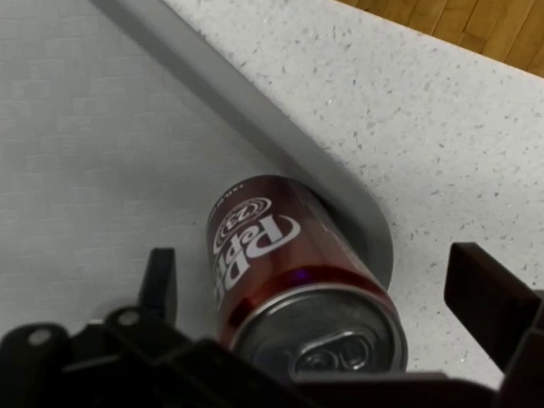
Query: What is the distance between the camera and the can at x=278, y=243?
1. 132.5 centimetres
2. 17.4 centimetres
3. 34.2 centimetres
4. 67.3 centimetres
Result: 2
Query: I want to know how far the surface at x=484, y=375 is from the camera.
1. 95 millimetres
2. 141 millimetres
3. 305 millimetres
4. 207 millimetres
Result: 3
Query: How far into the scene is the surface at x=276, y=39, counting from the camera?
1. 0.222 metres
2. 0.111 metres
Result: 1
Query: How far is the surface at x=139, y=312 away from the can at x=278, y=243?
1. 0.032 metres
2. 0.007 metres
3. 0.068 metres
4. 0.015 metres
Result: 3
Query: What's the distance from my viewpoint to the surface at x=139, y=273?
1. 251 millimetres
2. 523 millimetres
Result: 1
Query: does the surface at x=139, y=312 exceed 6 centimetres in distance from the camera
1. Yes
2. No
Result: 1
